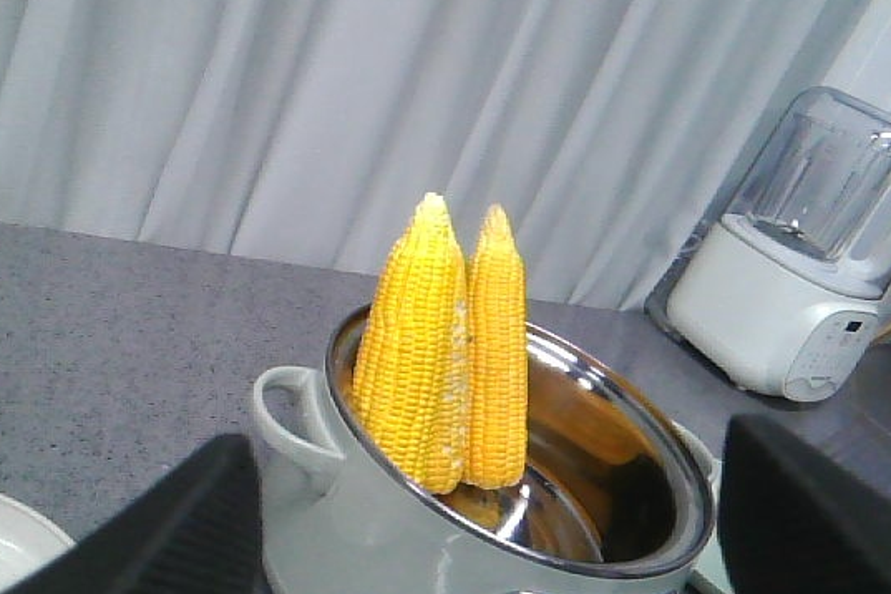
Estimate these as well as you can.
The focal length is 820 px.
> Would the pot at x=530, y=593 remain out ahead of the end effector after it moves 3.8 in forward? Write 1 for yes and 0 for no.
1
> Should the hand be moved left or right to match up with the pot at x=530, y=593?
right
